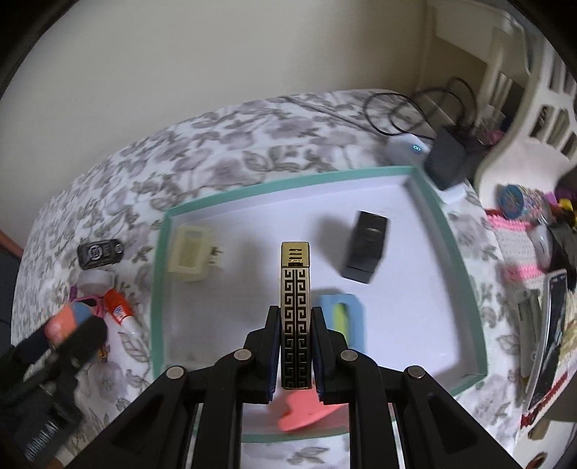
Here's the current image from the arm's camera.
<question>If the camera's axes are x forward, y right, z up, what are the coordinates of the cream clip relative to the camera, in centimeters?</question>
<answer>19.8, -9.7, -0.4</answer>
